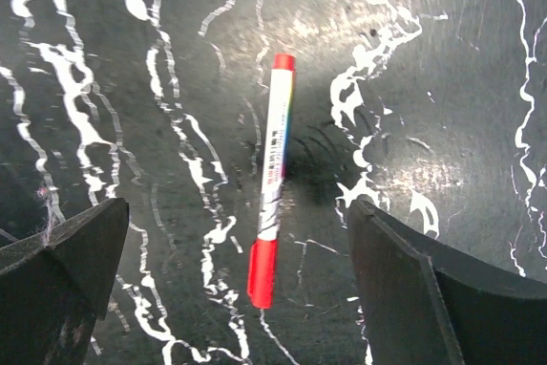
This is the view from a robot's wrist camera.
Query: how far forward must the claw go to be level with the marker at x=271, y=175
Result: ~5.5 cm
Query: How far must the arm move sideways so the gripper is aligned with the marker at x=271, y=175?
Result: right by 1.7 cm
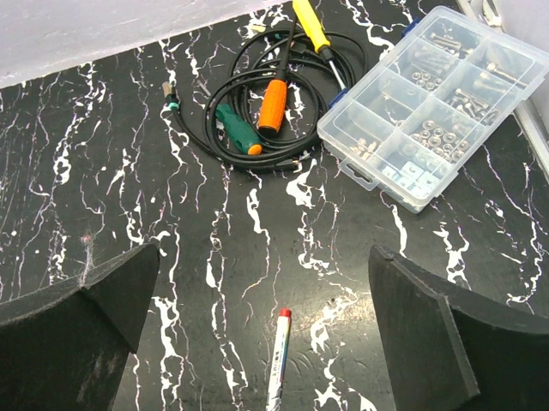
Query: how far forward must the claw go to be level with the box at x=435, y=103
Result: ~23.1 cm
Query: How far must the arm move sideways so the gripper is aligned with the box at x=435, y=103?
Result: right by 16.4 cm
